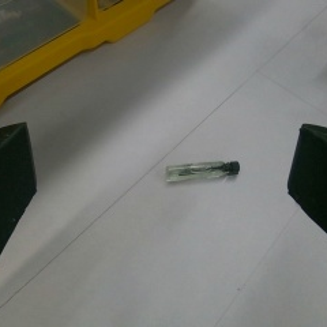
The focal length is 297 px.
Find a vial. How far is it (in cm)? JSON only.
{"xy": [202, 169], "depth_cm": 20.8}
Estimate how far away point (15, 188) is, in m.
0.085
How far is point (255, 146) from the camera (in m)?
0.225
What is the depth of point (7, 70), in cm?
21.7
